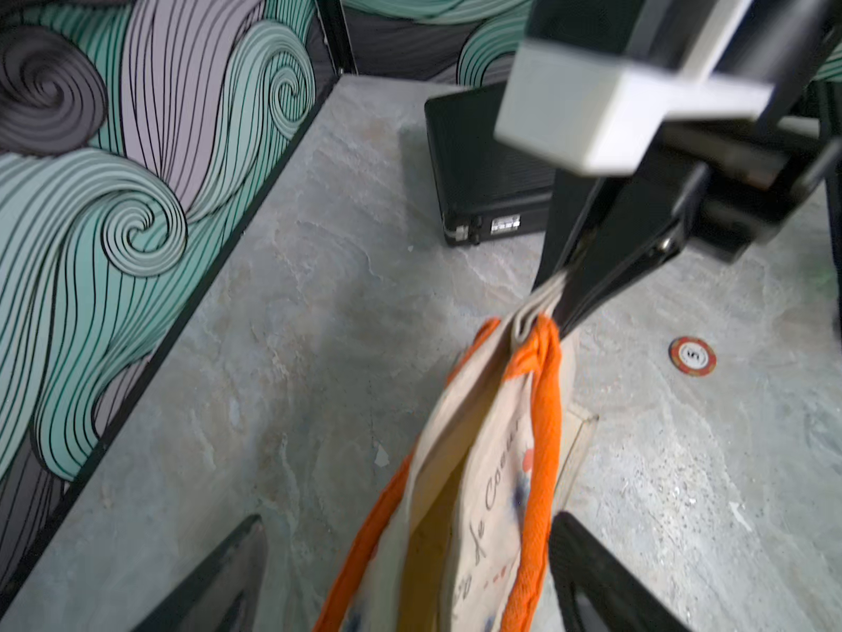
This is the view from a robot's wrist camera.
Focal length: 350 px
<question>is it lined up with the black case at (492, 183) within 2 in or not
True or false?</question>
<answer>False</answer>
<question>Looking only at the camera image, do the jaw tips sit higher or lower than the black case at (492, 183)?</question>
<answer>Lower</answer>
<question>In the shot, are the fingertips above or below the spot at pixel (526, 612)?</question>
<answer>Above</answer>
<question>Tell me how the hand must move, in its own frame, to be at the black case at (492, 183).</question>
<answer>3.8 in right; 1.4 in up; 14.5 in forward</answer>
